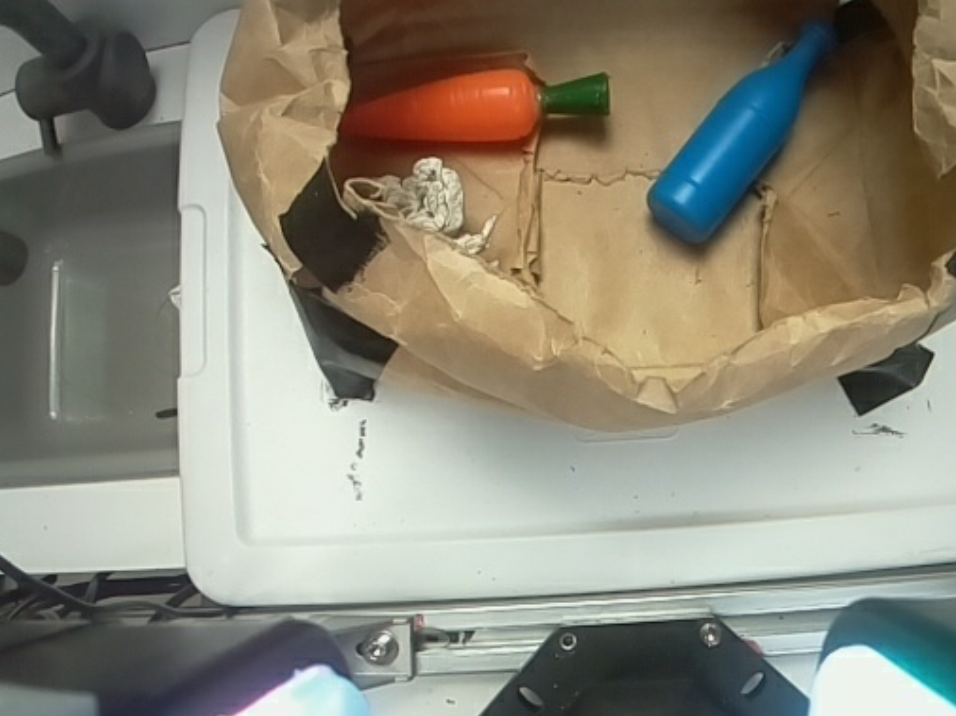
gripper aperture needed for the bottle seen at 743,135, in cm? Around 3.4 centimetres, I'd say.
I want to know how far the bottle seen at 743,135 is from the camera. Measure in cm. Estimated at 25.9 centimetres.
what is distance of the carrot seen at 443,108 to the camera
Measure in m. Depth: 0.270 metres.
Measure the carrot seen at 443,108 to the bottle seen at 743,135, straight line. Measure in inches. Somewhere around 5.2 inches.
